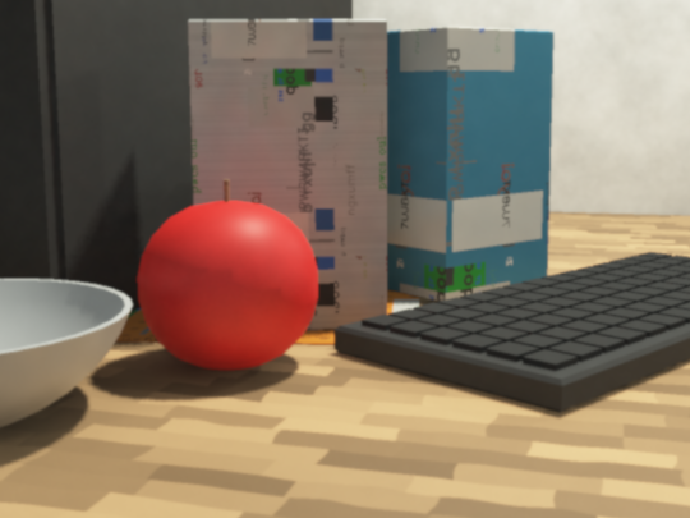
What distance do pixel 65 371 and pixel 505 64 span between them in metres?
0.347

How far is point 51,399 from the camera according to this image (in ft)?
1.201

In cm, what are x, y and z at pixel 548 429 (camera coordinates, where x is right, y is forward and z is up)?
(7.7, 36.6, -6.4)

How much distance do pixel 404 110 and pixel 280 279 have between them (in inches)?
8.23

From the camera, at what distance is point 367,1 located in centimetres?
104.8

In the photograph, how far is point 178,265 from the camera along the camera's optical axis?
1.351 feet

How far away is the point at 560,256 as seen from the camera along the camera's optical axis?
2.454ft

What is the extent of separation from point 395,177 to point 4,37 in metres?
0.243

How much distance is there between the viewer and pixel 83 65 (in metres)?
0.510

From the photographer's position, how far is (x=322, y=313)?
20.24 inches

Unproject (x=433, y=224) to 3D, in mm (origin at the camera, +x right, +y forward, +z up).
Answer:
(53, 579, 21)

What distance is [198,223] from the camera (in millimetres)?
420

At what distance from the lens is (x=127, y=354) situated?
0.473 m

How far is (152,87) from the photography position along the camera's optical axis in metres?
0.570

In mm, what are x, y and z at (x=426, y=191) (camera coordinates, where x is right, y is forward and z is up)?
(49, 581, 41)
